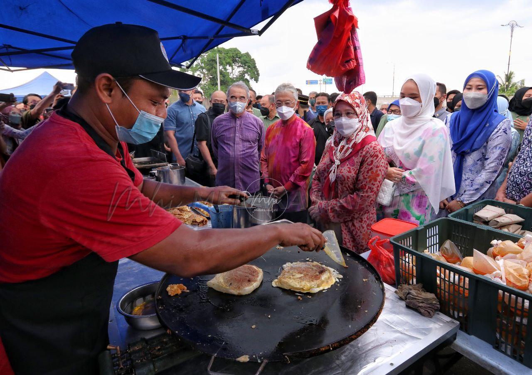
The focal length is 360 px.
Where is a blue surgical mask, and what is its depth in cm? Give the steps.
Location: (139, 126)
Edges: (107, 108), (156, 133)
Apparent span = sqrt((156 - 107)^2 + (133 - 108)^2) = 55 px
Actual span ≈ 13.2 cm
Distance = focal length * actual span / apparent span = 360 * 13.2 / 55 = 86.4 cm
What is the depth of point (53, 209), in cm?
67.0
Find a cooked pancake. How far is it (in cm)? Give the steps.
Location: (306, 277)
Edges: (272, 282), (341, 276)
Apparent span = sqrt((341 - 272)^2 + (282 - 276)^2) = 69 px
Actual span ≈ 20.2 cm
Distance = focal length * actual span / apparent span = 360 * 20.2 / 69 = 105.4 cm
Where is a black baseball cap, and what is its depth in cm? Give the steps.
Location: (128, 55)
Edges: (77, 42), (200, 79)
Apparent span = sqrt((200 - 77)^2 + (79 - 42)^2) = 128 px
Actual span ≈ 27.7 cm
Distance = focal length * actual span / apparent span = 360 * 27.7 / 128 = 77.9 cm
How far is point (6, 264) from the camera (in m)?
0.736
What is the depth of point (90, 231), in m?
0.677
